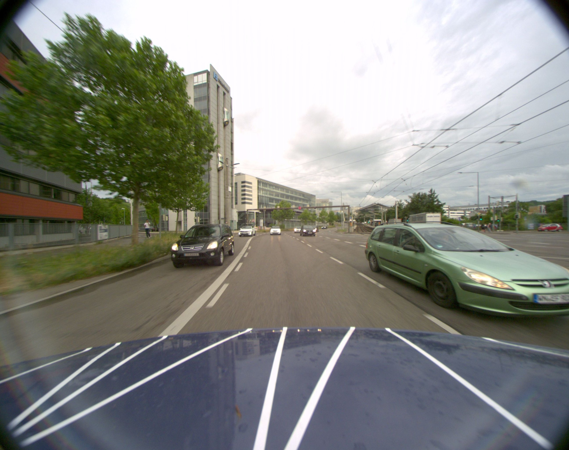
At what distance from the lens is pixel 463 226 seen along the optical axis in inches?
2101

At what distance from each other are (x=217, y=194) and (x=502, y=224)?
69191 millimetres

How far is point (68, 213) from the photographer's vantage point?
1018 inches

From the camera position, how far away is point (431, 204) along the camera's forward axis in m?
59.0

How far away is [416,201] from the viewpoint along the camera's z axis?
7002 cm

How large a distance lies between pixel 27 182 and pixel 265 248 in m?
26.5

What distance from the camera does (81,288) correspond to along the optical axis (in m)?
5.68

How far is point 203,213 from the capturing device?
53126 mm

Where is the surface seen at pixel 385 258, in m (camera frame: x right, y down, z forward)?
(2.69, 0.83, 5.37)

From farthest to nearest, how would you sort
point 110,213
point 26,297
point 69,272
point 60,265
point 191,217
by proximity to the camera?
point 191,217, point 110,213, point 60,265, point 69,272, point 26,297

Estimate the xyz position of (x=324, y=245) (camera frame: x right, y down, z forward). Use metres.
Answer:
(3.06, 1.40, 15.74)

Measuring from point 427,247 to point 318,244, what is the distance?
34.6ft

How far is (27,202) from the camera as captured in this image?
19.5 m

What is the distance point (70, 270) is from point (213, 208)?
4788 cm

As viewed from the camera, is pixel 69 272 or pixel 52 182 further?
pixel 52 182

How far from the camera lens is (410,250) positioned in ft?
18.6

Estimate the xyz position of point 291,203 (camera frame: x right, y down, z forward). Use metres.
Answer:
(1.93, -7.99, 67.08)

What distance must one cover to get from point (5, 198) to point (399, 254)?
97.7 ft

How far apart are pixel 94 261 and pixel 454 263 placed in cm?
1040

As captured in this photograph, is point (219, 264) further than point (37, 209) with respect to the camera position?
No

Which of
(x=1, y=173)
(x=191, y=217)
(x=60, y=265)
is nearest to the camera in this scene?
(x=60, y=265)

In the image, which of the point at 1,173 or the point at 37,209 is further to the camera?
the point at 37,209

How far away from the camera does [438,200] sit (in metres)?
59.8
